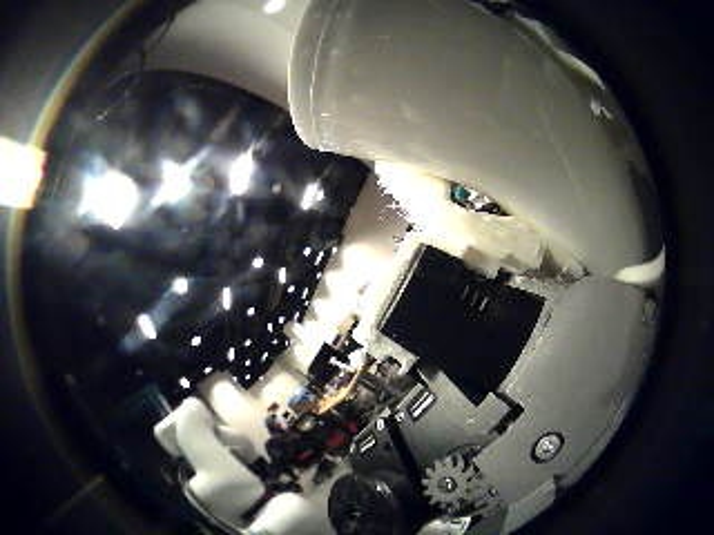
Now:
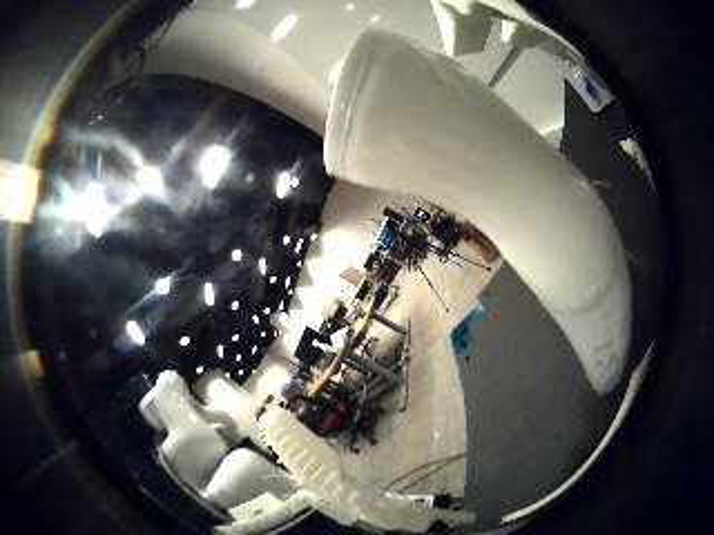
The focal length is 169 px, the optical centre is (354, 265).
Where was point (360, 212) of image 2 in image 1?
[382, 229]
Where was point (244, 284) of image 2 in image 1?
[261, 291]
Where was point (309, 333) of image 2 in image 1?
[326, 349]
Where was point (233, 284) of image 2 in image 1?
[249, 290]
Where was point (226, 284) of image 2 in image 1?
[243, 289]
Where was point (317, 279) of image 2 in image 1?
[335, 293]
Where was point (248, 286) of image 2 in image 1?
[265, 293]
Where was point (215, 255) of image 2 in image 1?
[235, 260]
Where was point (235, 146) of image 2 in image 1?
[263, 155]
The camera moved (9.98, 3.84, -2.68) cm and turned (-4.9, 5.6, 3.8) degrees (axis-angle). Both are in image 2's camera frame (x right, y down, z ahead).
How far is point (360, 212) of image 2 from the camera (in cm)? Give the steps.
In image 1: (382, 229)
Lens distortion: small
With the camera's turn undone = (382, 229) rotated by (4.9, -5.6, -3.8) degrees = (363, 213)
Shift in x = 363 − 360 = 3 px, too small to triangulate
Estimated depth ≈ 641.9 cm
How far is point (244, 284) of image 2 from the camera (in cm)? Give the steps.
In image 1: (261, 291)
Lens distortion: too large to triangulate
Estimated depth ≈ 448.6 cm
